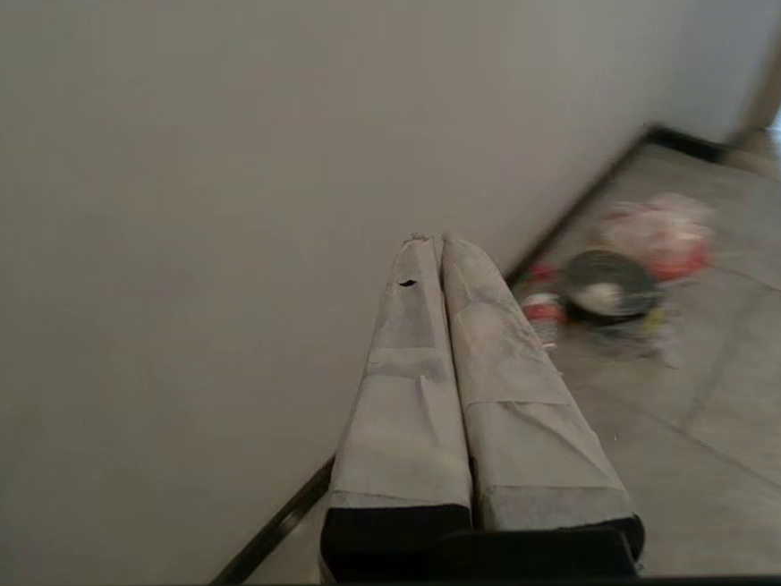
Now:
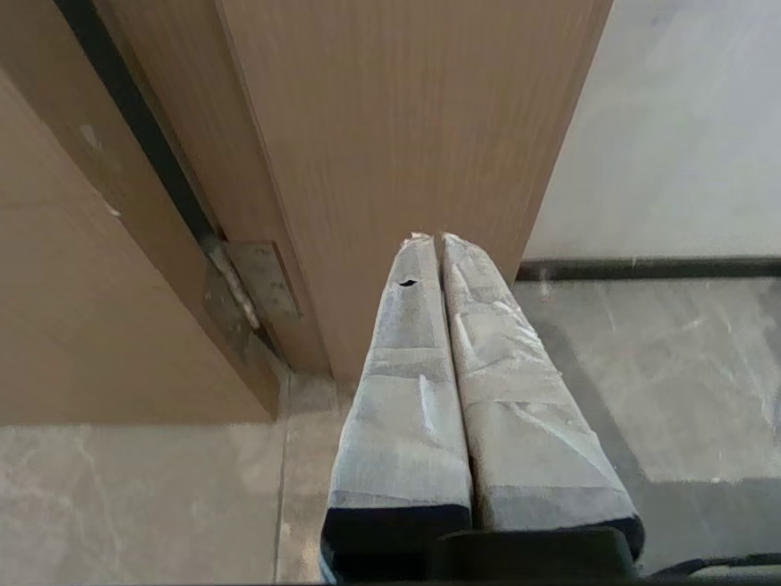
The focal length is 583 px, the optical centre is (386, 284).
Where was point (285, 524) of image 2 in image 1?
out of view
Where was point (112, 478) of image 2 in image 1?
out of view
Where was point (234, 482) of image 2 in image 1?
out of view
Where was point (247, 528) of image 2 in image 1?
out of view
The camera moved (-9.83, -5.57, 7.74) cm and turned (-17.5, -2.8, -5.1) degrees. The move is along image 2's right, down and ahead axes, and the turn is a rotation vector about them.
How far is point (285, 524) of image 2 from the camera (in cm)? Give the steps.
Same point in image 1: out of view, so can't triangulate
Depth ≈ 70.1 cm
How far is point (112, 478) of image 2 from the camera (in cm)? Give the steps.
Same point in image 1: out of view, so can't triangulate
Depth ≈ 72.1 cm
